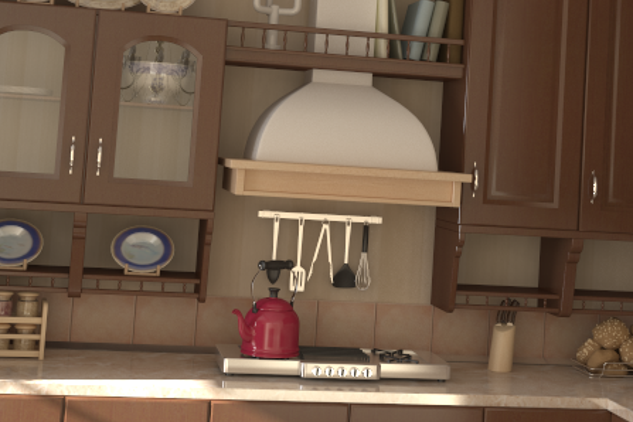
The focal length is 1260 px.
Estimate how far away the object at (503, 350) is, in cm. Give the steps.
Endpoints: (503, 323), (499, 373)
Real size ~ 16.8 cm
Size in the image = sqrt((503 - 499)**2 + (373 - 323)**2) = 50 px
Depth = focal length * real size / size in the image = 1260 * 16.8 / 50 = 423.4 cm
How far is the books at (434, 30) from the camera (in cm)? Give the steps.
Endpoints: (443, 0), (427, 61)
Real size ~ 21.7 cm
Size in the image = sqrt((443 - 427)**2 + (61 - 0)**2) = 63 px
Depth = focal length * real size / size in the image = 1260 * 21.7 / 63 = 434.0 cm
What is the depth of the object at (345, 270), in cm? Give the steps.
Endpoints: (346, 222), (346, 288)
Real size ~ 22.1 cm
Size in the image = 288 - 222 = 66 px
Depth = focal length * real size / size in the image = 1260 * 22.1 / 66 = 421.9 cm
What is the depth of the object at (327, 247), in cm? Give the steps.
Endpoints: (327, 217), (332, 285)
Real size ~ 22.8 cm
Size in the image = sqrt((332 - 327)**2 + (285 - 217)**2) = 68 px
Depth = focal length * real size / size in the image = 1260 * 22.8 / 68 = 422.5 cm
